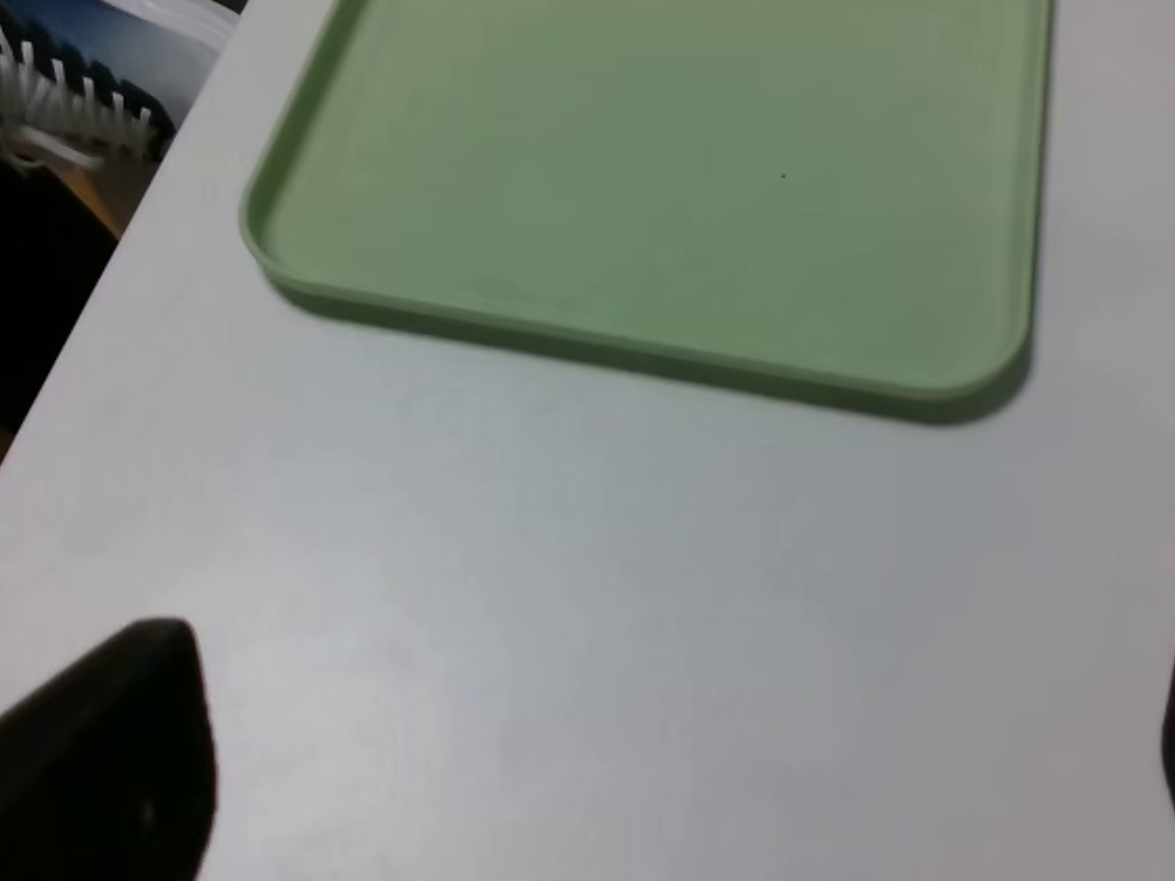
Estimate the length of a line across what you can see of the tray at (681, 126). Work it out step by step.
Physical size ≈ 26.0 cm
Opposite edges: (292, 99), (1039, 147)
Size in pixels = √((1039 − 292)² + (147 − 99)²) = 749 px
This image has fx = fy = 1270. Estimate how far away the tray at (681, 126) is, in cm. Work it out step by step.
Depth = focal length × physical size / size in pixels = 1270 × 26.0 / 749 = 44.1 cm
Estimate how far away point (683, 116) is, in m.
0.454
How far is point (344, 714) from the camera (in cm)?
34.3
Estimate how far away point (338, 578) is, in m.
0.363
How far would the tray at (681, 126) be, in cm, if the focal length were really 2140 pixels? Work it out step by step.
Depth = focal length × physical size / size in pixels = 2140 × 26.0 / 749 = 74.3 cm
